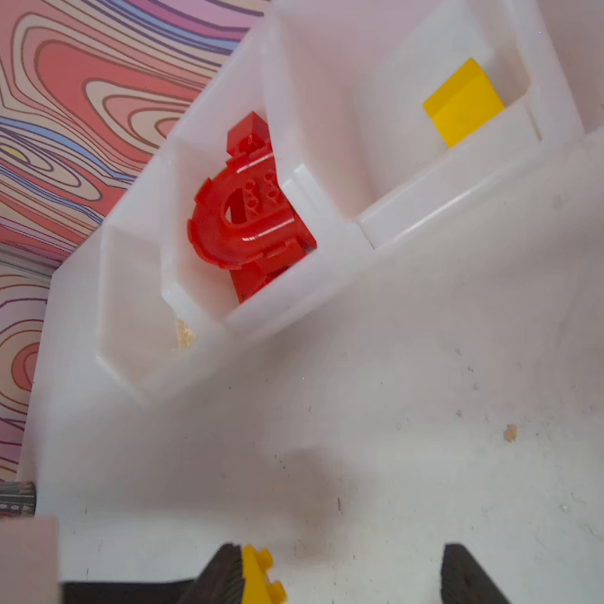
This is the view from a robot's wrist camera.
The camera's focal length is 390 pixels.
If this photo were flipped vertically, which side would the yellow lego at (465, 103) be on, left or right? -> right
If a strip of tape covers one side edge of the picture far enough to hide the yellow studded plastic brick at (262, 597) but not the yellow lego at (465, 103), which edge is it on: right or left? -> left
